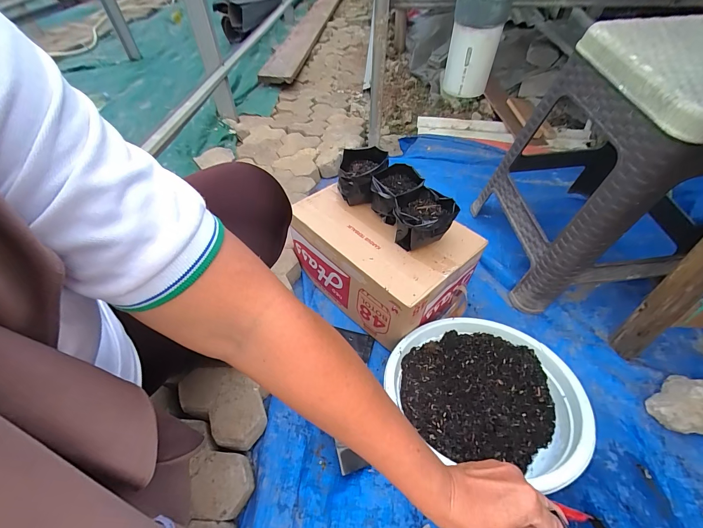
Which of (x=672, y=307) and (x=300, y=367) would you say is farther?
(x=672, y=307)

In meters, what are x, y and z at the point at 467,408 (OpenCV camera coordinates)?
(0.209, 0.261, 0.575)

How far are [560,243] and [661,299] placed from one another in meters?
0.18

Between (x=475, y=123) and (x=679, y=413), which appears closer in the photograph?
(x=679, y=413)

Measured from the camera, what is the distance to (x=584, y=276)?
63.5 centimetres

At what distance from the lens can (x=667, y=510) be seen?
1.641ft

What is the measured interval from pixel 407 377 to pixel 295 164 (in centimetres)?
87.5

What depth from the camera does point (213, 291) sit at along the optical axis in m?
0.19

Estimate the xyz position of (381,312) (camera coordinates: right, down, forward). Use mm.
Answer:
(59, 95, 621)

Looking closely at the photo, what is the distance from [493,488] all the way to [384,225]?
1.688 feet

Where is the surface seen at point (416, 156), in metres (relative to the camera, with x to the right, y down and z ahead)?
(0.227, -0.378, 1.121)

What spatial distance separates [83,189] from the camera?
0.15 m

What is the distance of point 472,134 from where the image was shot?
1.23 m

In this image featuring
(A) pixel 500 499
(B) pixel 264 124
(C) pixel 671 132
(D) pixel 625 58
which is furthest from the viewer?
(B) pixel 264 124

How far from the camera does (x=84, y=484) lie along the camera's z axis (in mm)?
161

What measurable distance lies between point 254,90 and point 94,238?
1.75 m

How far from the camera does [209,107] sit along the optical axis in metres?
1.42

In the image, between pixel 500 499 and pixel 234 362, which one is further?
pixel 500 499

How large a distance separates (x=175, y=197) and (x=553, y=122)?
1.53 m

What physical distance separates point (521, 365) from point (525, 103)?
46.82 inches

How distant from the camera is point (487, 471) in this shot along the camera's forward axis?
0.28 meters

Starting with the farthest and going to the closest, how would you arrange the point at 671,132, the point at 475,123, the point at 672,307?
1. the point at 475,123
2. the point at 672,307
3. the point at 671,132

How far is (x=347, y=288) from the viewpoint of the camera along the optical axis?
682 mm
